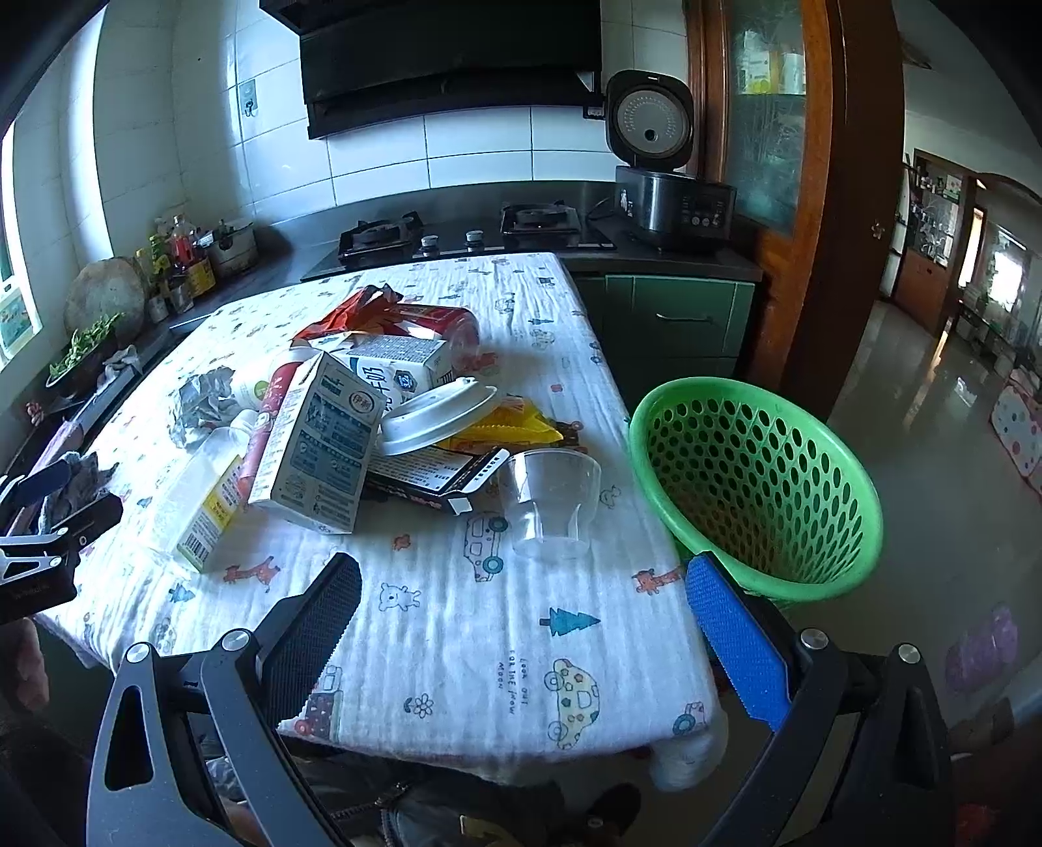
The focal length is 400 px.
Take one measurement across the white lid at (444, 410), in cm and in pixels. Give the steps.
Actual span ~ 8.6 cm
Endpoints: (378, 441), (495, 388)
Apparent span = sqrt((495 - 378)**2 + (441 - 388)**2) = 128 px
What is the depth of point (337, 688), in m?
0.177
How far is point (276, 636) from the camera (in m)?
0.066
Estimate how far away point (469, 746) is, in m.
0.158
